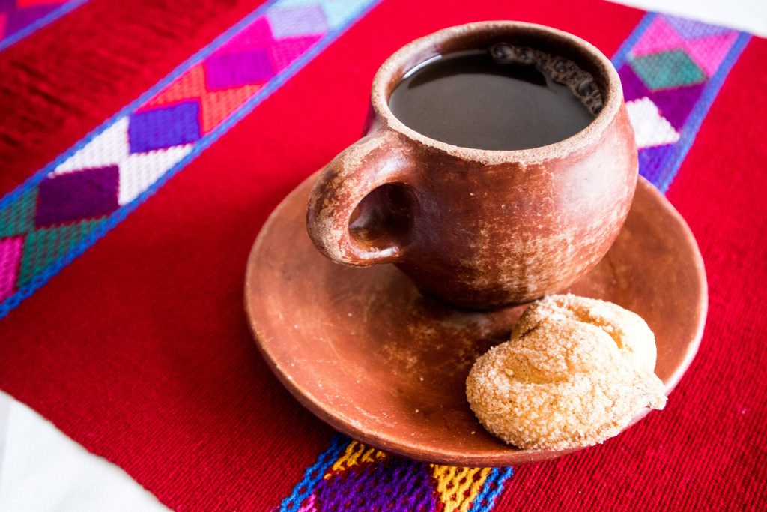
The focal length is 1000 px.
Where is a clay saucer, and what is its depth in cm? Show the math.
Location: (433, 342)
Opposite edges: (264, 353), (705, 299)
Span in the image = √((705 − 264)² + (353 − 299)²) = 444 px
True span ≈ 15.1 cm
Depth = focal length × true span / span in the image = 1000 × 15.1 / 444 = 34.0 cm
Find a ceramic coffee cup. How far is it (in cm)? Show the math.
Location: (479, 190)
Opposite edges: (307, 220), (636, 160)
Span in the image = √((636 − 307)² + (220 − 160)²) = 334 px
True span ≈ 10.5 cm
Depth = focal length × true span / span in the image = 1000 × 10.5 / 334 = 31.4 cm
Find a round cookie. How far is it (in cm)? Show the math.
Location: (566, 375)
Opposite edges: (471, 406), (653, 346)
Span in the image = √((653 − 471)² + (406 − 346)²) = 192 px
True span ≈ 5.8 cm
Depth = focal length × true span / span in the image = 1000 × 5.8 / 192 = 30.2 cm
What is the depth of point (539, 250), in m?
0.312
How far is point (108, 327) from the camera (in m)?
0.364
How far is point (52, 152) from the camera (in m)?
0.436
